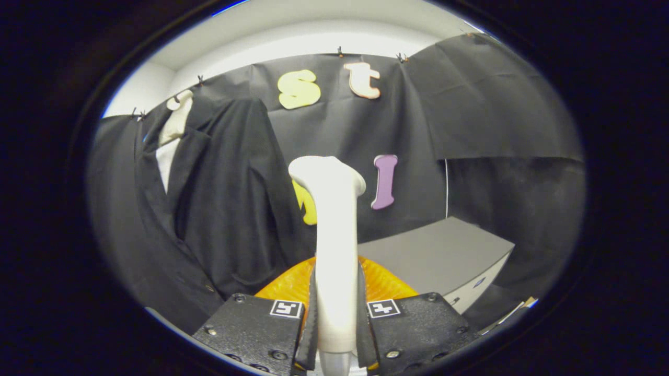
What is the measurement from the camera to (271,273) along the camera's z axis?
0.795 feet

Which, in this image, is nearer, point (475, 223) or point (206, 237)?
point (206, 237)

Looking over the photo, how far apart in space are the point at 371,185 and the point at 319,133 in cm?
36.9

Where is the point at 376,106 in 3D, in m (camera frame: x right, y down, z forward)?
(0.183, -0.498, 0.720)

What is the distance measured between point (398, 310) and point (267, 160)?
271 millimetres

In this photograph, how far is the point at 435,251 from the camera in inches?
15.73

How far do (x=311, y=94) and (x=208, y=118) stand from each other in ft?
1.883

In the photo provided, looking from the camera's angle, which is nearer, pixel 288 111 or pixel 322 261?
pixel 322 261

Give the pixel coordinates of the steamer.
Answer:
(334,234)

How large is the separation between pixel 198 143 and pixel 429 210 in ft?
3.432

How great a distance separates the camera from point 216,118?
0.223m

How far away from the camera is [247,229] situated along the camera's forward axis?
0.241 meters

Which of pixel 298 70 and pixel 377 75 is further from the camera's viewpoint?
pixel 377 75

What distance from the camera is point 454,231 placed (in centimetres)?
47.4

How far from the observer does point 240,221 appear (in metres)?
0.238

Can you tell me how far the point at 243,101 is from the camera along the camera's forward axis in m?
0.243

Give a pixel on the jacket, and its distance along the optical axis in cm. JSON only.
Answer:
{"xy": [209, 209], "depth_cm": 22.3}

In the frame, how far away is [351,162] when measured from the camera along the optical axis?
757 millimetres

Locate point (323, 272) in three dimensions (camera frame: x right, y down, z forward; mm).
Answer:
(-10, 61, 105)
